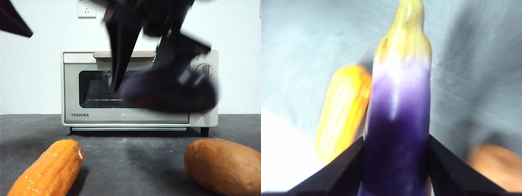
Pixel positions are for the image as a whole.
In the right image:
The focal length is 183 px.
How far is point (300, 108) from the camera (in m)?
0.26
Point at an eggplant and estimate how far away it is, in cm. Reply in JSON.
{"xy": [397, 123], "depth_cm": 8.6}
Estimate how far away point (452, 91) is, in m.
0.20
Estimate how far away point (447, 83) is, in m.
0.20
